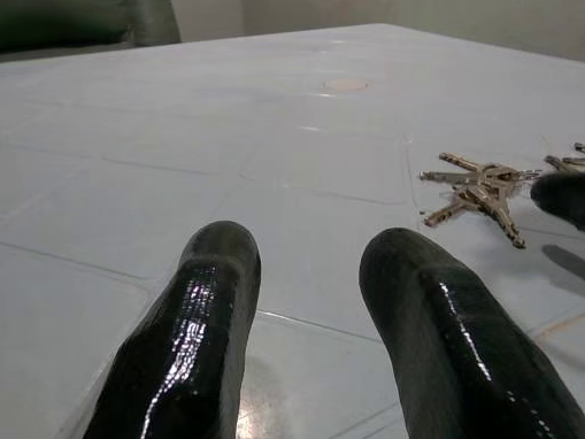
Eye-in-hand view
Compare the point at (187, 151) with the point at (176, 205): which one is closer to the camera? Return JSON. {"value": "point at (176, 205)"}
Would the point at (326, 372) be more than 10cm from the camera in this shot? Return JSON. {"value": true}
How far is the point at (480, 215) from me, looking through this camera? (Unit: centimeters) Return JSON. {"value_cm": 26.2}
how far past the point at (70, 294) is the point at (399, 130), depth-wise
(Unit: centimeters) Return JSON. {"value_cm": 18.3}
distance the point at (187, 151) and the point at (480, 215)
(Unit: centimeters) Return JSON. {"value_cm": 21.1}
Please verify whether the lens is less than 6cm from the point at (247, 275). Return JSON. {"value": false}
From the point at (70, 294), how far is the point at (326, 372)? (Unit: centimeters) Return JSON. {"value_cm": 11.6}
